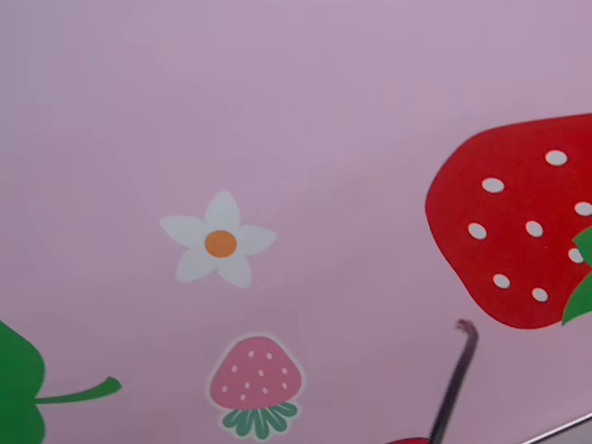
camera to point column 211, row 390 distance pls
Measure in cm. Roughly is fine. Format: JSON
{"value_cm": 40}

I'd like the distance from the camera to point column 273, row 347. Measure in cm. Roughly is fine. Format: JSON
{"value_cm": 39}

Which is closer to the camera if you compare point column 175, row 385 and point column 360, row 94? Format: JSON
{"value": "point column 360, row 94"}

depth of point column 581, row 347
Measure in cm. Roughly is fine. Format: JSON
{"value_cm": 40}

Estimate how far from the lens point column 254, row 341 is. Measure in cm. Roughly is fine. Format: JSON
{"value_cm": 38}

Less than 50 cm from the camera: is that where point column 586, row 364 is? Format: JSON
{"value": true}

